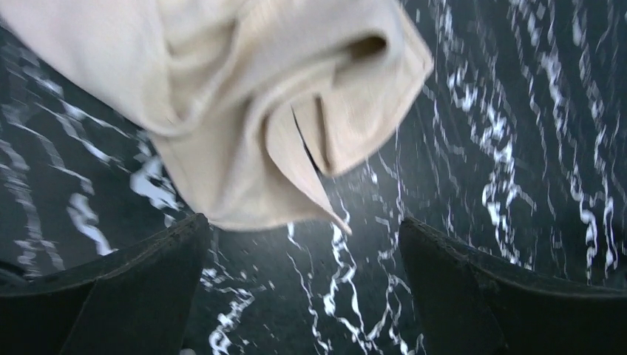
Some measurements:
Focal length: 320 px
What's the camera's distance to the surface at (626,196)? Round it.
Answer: 45 cm
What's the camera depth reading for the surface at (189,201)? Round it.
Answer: 25 cm
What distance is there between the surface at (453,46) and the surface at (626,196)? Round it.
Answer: 36 cm
